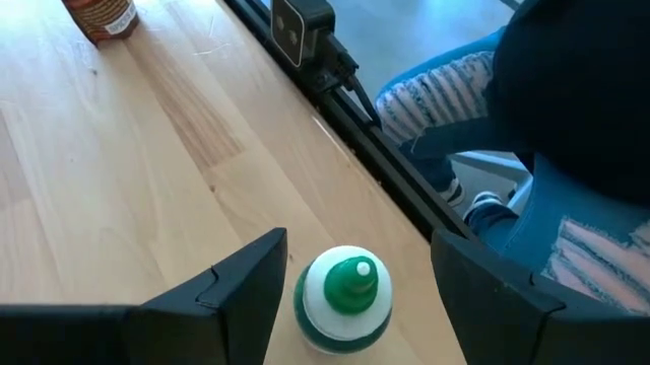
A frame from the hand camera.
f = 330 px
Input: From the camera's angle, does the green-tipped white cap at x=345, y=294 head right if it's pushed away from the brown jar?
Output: Yes
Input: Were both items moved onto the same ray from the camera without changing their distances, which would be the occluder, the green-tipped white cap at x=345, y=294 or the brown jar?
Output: The green-tipped white cap
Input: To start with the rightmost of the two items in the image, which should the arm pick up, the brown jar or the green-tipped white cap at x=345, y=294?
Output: The green-tipped white cap
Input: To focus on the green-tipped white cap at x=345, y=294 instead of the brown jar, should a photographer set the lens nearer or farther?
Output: Nearer
